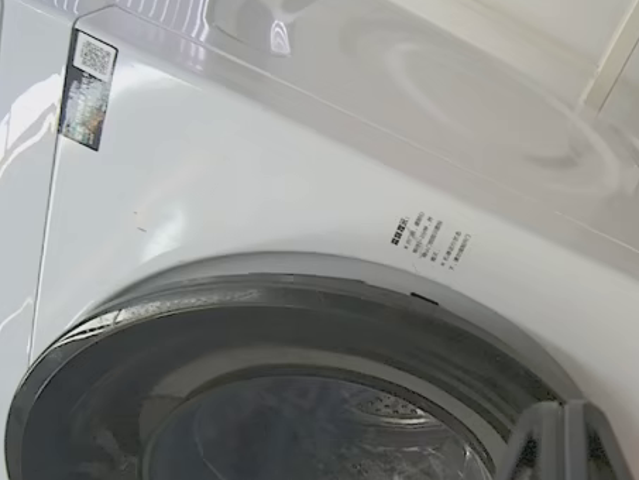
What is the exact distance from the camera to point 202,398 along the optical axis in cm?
55.0

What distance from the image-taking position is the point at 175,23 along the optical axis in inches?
20.96

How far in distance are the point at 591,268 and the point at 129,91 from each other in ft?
1.010

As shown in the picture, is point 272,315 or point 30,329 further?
point 30,329

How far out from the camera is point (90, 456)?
22.85 inches

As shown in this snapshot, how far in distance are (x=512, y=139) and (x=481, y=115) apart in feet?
0.135

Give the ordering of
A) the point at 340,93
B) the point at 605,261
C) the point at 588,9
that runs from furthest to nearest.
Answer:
1. the point at 588,9
2. the point at 340,93
3. the point at 605,261

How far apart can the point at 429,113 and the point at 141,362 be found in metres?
0.288

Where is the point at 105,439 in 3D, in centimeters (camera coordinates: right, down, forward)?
(-15.8, 15.2, 57.2)

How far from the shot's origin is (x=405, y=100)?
0.597 metres

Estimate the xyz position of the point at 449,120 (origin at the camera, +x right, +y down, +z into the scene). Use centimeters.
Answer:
(10.6, -10.0, 60.1)

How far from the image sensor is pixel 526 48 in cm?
137.1

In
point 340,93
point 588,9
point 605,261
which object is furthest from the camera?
point 588,9

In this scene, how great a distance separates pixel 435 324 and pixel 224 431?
0.267 m

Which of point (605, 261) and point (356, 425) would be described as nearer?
point (605, 261)

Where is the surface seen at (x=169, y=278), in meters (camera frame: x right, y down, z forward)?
(-0.096, 0.029, 0.516)

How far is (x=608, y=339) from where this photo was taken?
0.471 metres

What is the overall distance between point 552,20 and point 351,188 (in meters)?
1.042

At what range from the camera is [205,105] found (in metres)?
0.481

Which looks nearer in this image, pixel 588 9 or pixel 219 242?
pixel 219 242

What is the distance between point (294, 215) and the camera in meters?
0.494

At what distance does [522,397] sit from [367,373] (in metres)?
0.110

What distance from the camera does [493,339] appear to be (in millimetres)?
450
